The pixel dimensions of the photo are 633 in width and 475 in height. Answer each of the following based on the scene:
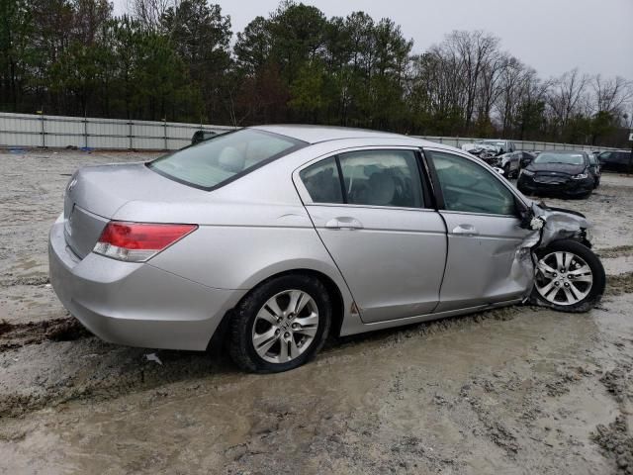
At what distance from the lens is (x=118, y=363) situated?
3572mm

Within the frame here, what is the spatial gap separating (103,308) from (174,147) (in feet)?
100

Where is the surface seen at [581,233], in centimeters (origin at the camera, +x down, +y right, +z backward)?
(-4, 249, -517)

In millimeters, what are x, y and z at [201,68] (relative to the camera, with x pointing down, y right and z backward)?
(-12351, -8439, -40156)

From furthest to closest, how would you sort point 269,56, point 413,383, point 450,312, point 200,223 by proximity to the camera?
1. point 269,56
2. point 450,312
3. point 413,383
4. point 200,223

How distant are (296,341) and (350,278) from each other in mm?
539

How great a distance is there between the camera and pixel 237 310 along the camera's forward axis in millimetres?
3201

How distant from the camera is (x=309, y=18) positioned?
43719 mm

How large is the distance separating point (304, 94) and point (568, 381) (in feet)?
117

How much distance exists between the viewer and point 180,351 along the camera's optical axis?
150 inches

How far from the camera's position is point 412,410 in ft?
10.6

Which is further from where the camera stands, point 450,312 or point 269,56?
point 269,56

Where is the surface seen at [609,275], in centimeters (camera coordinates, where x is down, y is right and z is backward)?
(46, 356, -666)

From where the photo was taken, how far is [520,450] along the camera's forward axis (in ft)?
9.53

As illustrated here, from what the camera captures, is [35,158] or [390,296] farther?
[35,158]

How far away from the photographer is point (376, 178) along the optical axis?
152 inches

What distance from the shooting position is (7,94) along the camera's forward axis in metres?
31.0

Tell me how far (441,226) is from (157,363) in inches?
86.5

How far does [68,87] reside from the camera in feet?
96.4

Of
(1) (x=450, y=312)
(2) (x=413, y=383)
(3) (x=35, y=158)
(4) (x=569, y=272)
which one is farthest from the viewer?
(3) (x=35, y=158)

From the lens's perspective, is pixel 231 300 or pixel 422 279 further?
pixel 422 279

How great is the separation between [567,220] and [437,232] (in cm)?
187

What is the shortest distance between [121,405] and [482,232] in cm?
283
